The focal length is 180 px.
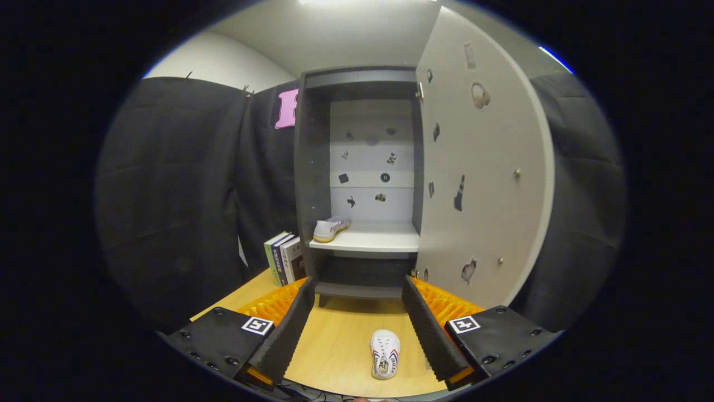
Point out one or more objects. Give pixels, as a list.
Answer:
- wooden table (334,340)
- shoe cabinet (357,184)

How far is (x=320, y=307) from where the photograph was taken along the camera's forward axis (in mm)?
373
